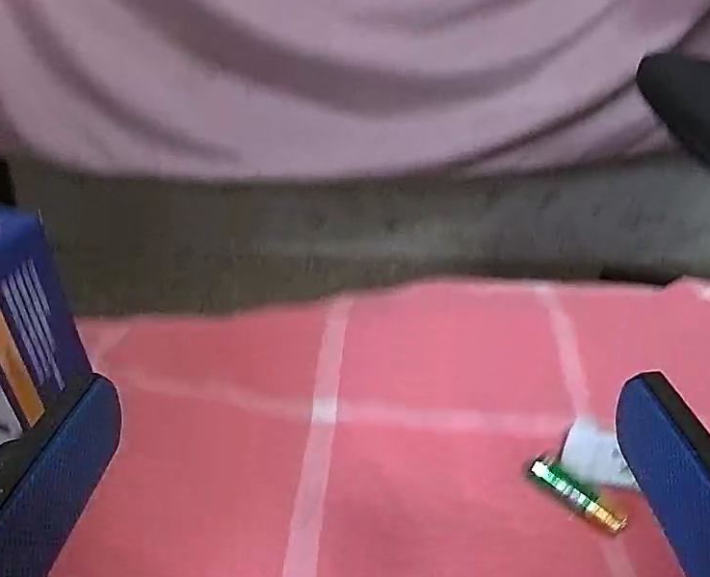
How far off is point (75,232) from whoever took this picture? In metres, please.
1.153

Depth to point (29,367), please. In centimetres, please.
17.2

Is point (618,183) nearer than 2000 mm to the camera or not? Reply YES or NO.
YES

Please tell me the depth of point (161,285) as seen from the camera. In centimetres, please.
111.2

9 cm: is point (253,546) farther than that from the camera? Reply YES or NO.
YES

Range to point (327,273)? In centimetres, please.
116.0

